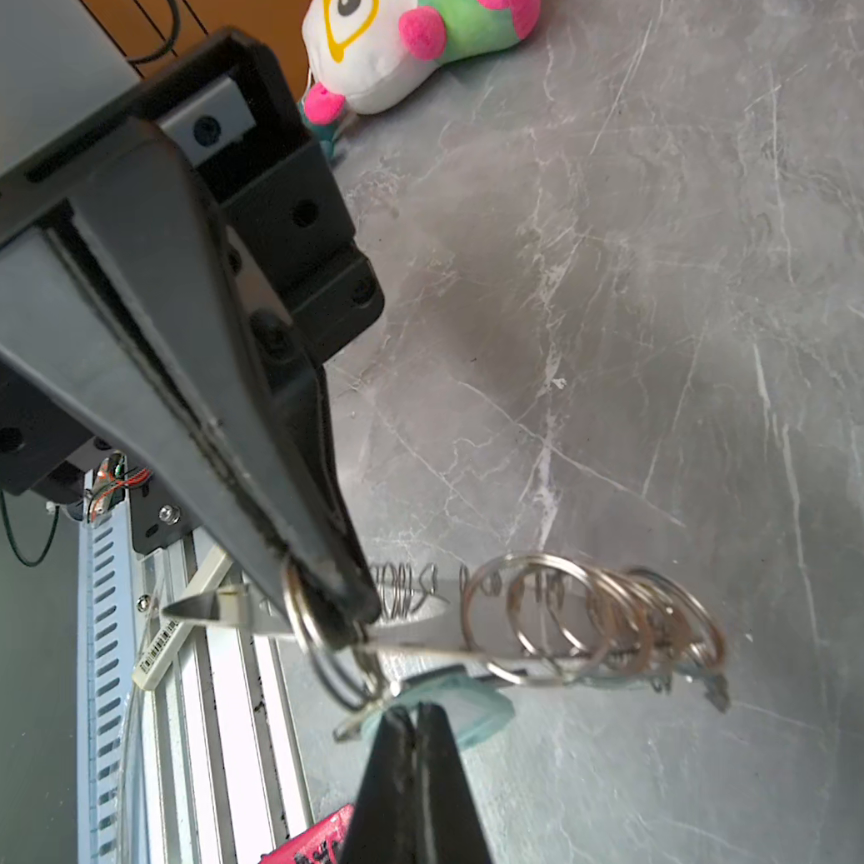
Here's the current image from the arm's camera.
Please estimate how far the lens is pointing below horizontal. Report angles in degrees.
55 degrees
